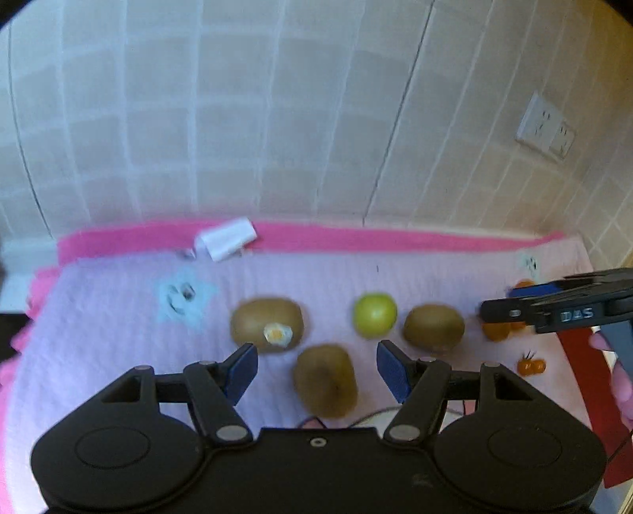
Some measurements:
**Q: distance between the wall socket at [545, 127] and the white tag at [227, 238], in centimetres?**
49.8 cm

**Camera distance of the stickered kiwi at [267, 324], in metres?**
0.250 m

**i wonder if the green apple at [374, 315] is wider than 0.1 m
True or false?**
false

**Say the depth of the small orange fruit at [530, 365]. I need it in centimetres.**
29.9 cm

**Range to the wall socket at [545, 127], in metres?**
0.316 m

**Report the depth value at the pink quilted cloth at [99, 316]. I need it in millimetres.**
221 mm

